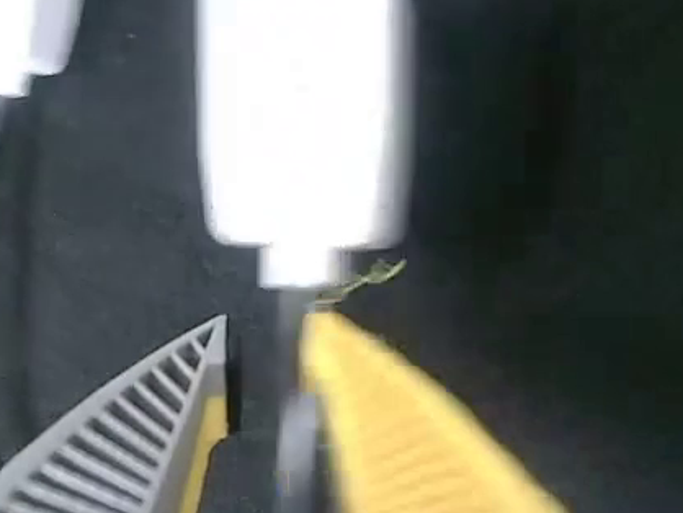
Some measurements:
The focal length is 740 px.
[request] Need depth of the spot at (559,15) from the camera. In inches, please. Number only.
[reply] 6.2
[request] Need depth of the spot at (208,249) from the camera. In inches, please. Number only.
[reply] 7.2
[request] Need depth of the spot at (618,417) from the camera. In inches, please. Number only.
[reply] 6.0
